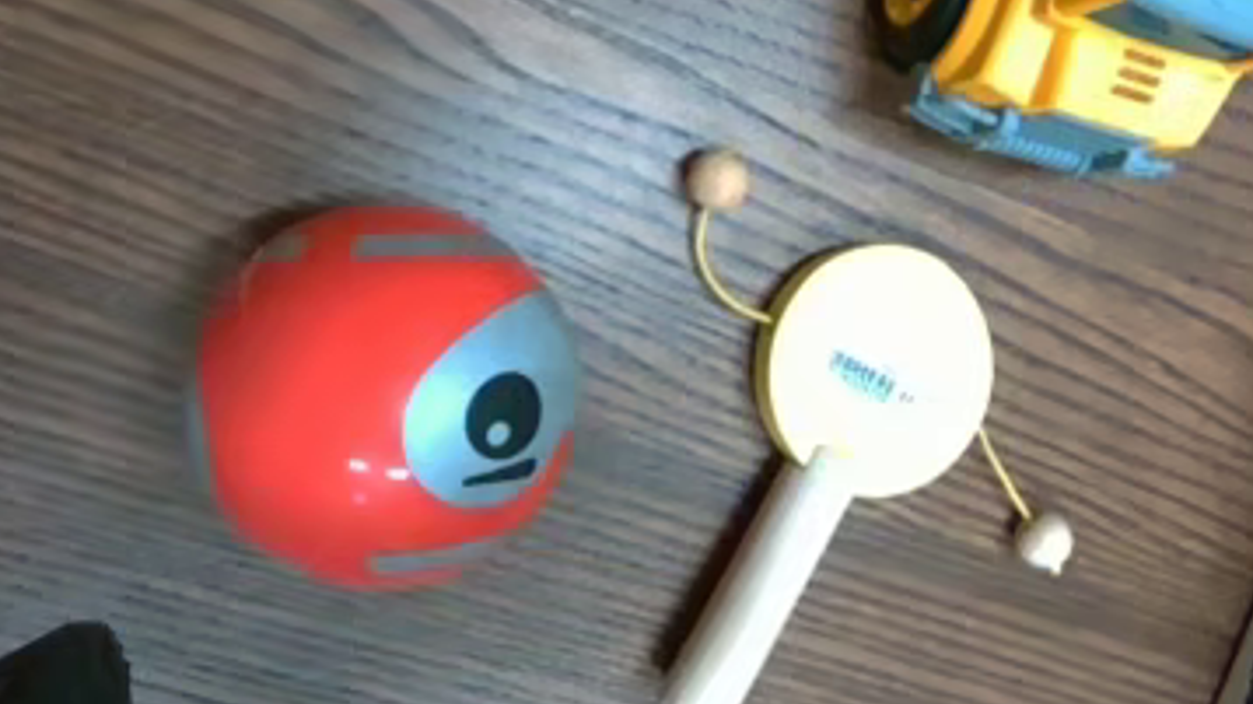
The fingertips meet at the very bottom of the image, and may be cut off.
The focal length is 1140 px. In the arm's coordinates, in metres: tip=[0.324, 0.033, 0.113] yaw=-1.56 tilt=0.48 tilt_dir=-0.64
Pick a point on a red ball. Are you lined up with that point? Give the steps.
Red ball: at (386, 366)
Where the gripper would land: (535, 471)
Error right in the image ≈ -0.021 m
Error up in the image ≈ 0.017 m
Image right, in the arm's axes = (cos(yaw), sin(yaw)) = (cos(-1.56), sin(-1.56)) = (0.011, -1.000)
Image up, in the arm's axes = (-sin(yaw), cos(yaw)) = (1.000, 0.011)
Move = error right × image right + error up × image up = -0.021 × (0.011, -1.000) + 0.017 × (1.000, 0.011) = (0.017, 0.021) m
New position = tip + move = (0.324, 0.033) + (0.017, 0.021) = (0.341, 0.054) m
Length of the move = √(0.017² + 0.021²) = 0.027 m
Lined up (within 0.02 m)? 0.027 ≥ 0.02, so no
